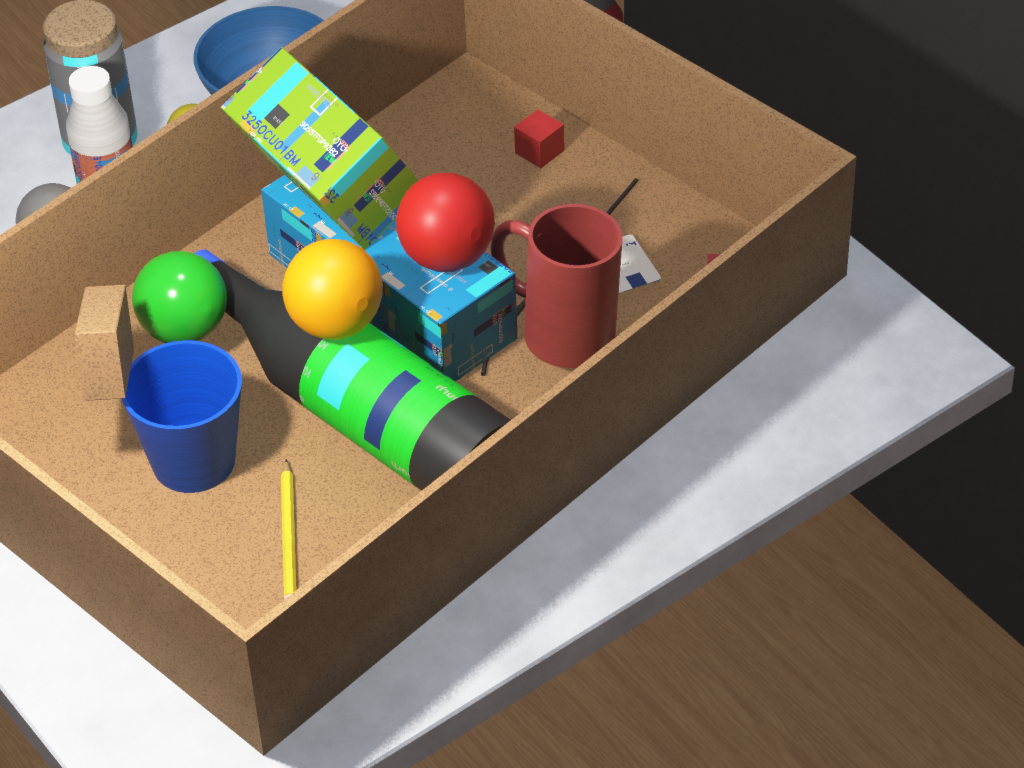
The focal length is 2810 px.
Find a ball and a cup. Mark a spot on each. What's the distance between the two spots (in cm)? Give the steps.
Ball: at (179, 297), depth ≈ 200.0 cm
Cup: at (181, 399), depth ≈ 200.2 cm
Gap in the image plane ≈ 7.2 cm
Depth gap = 200.2 − 200.0 = 0.2 cm
Total distance = √(gap in the image plane² + depth gap²) = √(7.2² + 0.2²) = 7.2 cm
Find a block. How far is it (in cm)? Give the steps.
Pixel: (539, 138)
Opposite edges: (516, 125), (561, 152)
Size in the image = √((561 − 516)² + (152 − 125)²) = 52 px
Actual size ≈ 4.3 cm
Depth = focal length × actual size ÷ size in the image = 2810 × 4.3 ÷ 52 = 232.4 cm
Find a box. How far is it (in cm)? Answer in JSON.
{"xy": [104, 342], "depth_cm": 189.6}
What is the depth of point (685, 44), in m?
2.66
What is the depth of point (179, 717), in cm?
185.4
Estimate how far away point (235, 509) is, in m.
1.97
